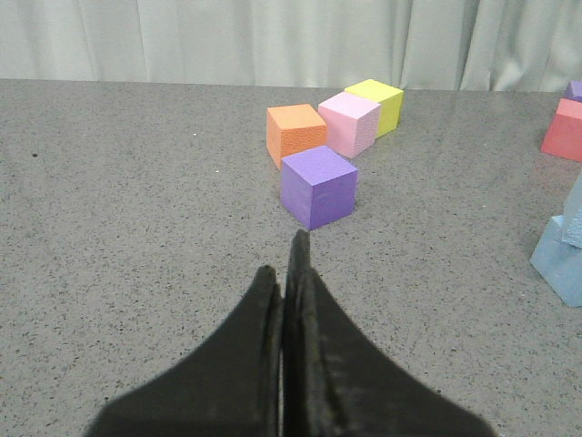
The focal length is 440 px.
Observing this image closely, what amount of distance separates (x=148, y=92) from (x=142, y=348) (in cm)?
50.6

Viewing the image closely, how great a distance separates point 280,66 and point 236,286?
47.9 centimetres

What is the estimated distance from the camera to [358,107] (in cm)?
58.6

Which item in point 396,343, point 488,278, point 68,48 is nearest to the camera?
point 396,343

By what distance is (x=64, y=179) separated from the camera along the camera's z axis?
533 mm

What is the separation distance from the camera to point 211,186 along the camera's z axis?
53.4 cm

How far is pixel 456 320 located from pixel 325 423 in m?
0.362

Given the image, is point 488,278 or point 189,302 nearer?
point 189,302

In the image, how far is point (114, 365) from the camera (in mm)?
340

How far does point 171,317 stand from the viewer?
1.238 feet

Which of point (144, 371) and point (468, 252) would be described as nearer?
point (144, 371)

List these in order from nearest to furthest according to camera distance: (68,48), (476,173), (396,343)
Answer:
(396,343)
(476,173)
(68,48)

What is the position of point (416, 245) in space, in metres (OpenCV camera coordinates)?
(0.128, 0.049, 0.461)

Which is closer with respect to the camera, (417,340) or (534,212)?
(417,340)

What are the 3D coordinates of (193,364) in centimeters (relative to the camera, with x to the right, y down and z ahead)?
(-1.6, 2.6, 7.1)

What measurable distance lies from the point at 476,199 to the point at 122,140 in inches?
18.33

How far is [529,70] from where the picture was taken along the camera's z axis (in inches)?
31.14

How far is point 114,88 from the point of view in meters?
0.751

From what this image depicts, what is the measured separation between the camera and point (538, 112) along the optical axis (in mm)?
741

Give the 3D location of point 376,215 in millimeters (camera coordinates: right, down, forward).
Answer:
(94, 19, 499)

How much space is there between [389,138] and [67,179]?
1.405 feet

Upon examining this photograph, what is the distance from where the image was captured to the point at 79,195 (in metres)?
0.509

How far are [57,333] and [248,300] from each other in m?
0.328
